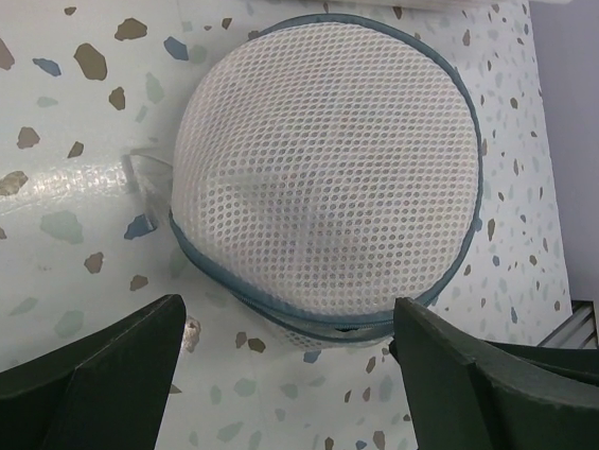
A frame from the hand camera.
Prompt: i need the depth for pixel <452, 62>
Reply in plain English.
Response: Pixel <452, 62> has a depth from the camera of 16.8 inches.

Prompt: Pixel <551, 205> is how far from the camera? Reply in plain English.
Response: Looking through the camera, pixel <551, 205> is about 21.8 inches away.

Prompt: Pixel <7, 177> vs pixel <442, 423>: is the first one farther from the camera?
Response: yes

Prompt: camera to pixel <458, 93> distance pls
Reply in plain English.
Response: Looking through the camera, pixel <458, 93> is about 8.2 inches away.

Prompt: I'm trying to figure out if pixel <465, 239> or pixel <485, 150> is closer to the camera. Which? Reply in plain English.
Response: The nearer to the camera, of pixel <465, 239> and pixel <485, 150>, is pixel <465, 239>.

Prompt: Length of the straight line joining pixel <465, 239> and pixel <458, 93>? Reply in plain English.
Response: The distance from pixel <465, 239> to pixel <458, 93> is 2.9 inches.

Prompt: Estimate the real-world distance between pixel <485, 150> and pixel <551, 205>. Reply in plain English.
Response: Measured in 3D, the distance from pixel <485, 150> to pixel <551, 205> is 7.2 inches.

